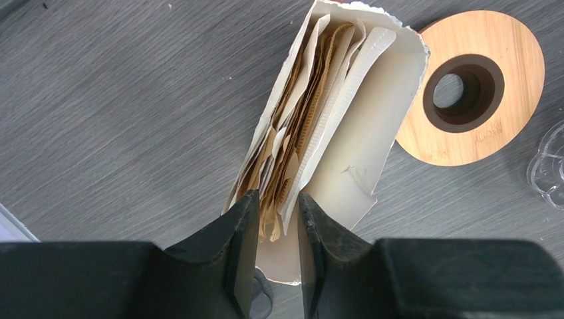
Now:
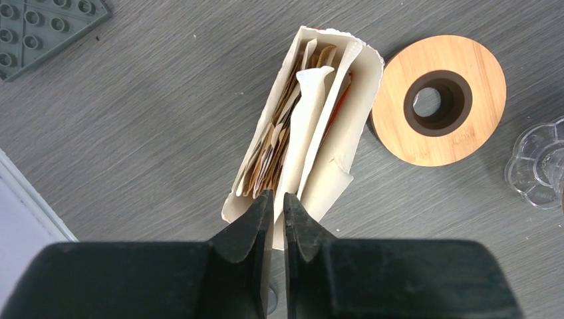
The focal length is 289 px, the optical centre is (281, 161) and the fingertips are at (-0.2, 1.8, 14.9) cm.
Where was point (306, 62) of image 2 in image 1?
[316, 44]
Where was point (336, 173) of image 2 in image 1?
[352, 189]
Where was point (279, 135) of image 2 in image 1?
[282, 143]
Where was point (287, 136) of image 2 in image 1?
[292, 144]
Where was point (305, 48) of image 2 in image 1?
[315, 25]
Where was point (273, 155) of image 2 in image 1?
[275, 168]
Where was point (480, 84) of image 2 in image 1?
[515, 71]
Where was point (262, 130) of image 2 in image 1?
[260, 134]
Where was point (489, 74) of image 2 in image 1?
[527, 60]
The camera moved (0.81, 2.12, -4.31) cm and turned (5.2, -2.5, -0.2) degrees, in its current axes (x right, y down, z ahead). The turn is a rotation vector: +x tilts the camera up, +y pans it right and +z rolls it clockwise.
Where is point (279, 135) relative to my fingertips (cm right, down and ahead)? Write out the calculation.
Match in image 1: (282, 143)
Lens distortion: small
With the camera's turn undone = (282, 143) rotated by (-5.2, 2.5, 0.2) degrees = (295, 169)
Shift in y = 169 - 135 = 34 px
Pixels from centre = 169 - 161 = 8 px
Depth = (focal length × move down - pixels from centre × move ahead) / shift = (289 × 2.12 - 8 × (-4.31)) / 34 = (612.68 - (-34.48)) / 34 = 647.16 / 34 = 19.0 cm
Right of the camera = (x - centre x) × depth / focal length = (279 - 281) × 19.0 / 289 = -0.1 cm
Down from the camera = (y - centre y) × depth / focal length = (135 - 161) × 19.0 / 289 = -1.7 cm
From the fingertips = (right, down, depth) - fingertips = (-0.1, -1.7, 19.0) - (-0.2, 1.8, 14.9) = (0.1, -3.5, 4.1) cm
Is that point where the fingertips would close? no
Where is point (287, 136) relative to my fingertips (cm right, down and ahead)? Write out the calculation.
Match in image 1: (292, 144)
Lens distortion: small
With the camera's turn undone = (292, 144) rotated by (-5.2, 2.5, 0.2) degrees = (305, 170)
Shift in y = 170 - 136 = 34 px
Pixels from centre = 170 - 161 = 9 px
Depth = (focal length × move down - pixels from centre × move ahead) / shift = (289 × 2.12 - 9 × (-4.31)) / 34 = (612.68 - (-38.79)) / 34 = 651.47 / 34 = 19.2 cm
Right of the camera = (x - centre x) × depth / focal length = (287 - 281) × 19.2 / 289 = 0.4 cm
Down from the camera = (y - centre y) × depth / focal length = (136 - 161) × 19.2 / 289 = -1.7 cm
From the fingertips = (right, down, depth) - fingertips = (0.4, -1.7, 19.2) - (-0.2, 1.8, 14.9) = (0.6, -3.5, 4.3) cm
Is that point where the fingertips would close? no
